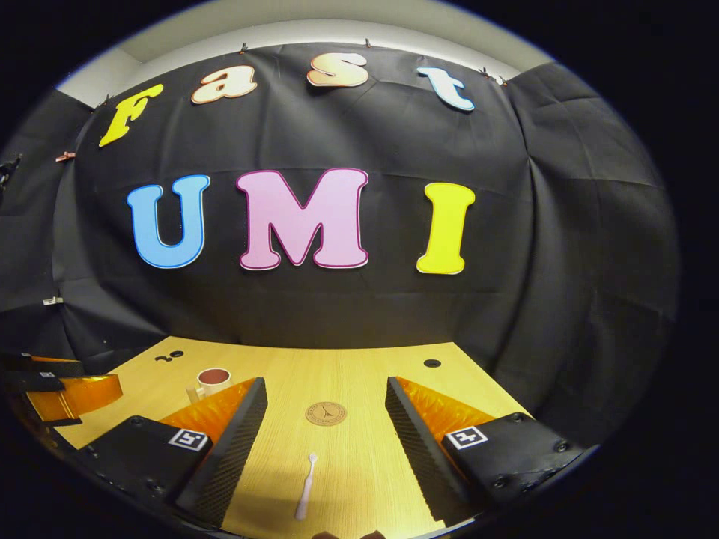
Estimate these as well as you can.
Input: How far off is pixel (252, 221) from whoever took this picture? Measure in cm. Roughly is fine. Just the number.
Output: 59
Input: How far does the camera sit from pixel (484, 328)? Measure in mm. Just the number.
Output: 723
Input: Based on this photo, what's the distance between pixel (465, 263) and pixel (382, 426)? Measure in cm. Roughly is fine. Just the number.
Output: 55
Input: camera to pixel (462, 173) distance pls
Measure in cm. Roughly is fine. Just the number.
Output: 64
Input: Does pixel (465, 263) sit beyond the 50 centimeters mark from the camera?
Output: Yes
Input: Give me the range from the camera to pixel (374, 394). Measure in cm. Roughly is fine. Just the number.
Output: 49
